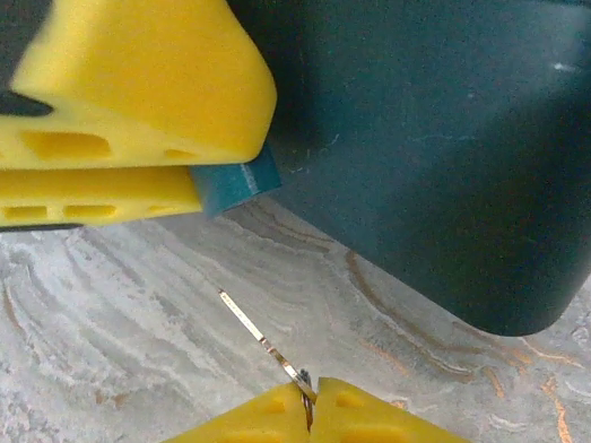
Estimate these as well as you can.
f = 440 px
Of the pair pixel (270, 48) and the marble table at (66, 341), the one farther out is the marble table at (66, 341).
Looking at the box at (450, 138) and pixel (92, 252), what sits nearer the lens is the box at (450, 138).
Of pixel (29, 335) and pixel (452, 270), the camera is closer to pixel (452, 270).
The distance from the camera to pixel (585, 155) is 0.06m.
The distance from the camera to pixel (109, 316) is 0.15m.
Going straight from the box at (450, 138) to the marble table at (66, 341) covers 0.15m.
